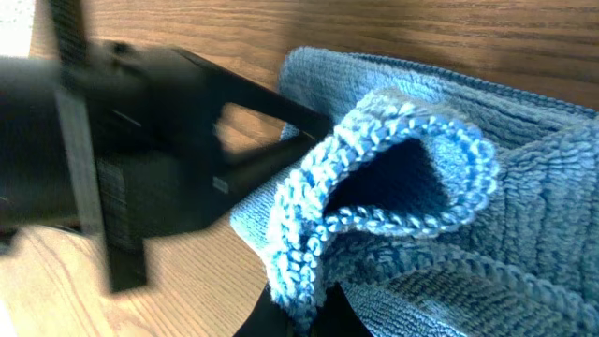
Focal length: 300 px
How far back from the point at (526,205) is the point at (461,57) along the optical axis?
about 3.1 centimeters
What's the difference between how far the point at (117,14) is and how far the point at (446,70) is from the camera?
about 21.9 centimeters
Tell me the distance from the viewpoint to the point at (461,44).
about 13.7 centimeters
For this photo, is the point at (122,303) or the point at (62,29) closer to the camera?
the point at (62,29)
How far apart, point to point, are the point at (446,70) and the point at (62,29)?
about 14.3 centimeters
